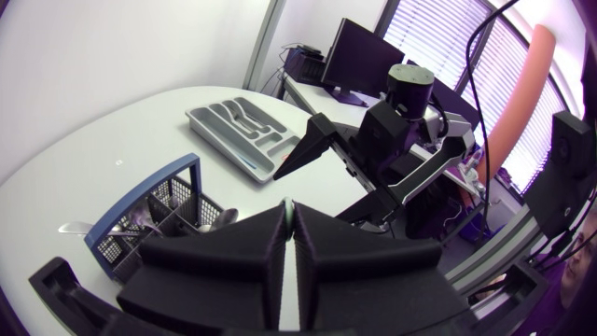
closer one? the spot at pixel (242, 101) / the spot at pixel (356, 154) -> the spot at pixel (356, 154)
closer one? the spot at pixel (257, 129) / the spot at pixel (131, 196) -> the spot at pixel (131, 196)
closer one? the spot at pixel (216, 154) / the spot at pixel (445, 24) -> the spot at pixel (216, 154)
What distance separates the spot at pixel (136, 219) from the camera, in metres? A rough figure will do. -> 0.23 meters
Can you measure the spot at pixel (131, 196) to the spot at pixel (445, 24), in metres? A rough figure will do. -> 2.82 meters
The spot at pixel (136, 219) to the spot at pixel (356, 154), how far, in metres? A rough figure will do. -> 0.30 meters
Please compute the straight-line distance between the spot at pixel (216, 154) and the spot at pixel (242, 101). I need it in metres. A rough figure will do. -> 0.32 meters
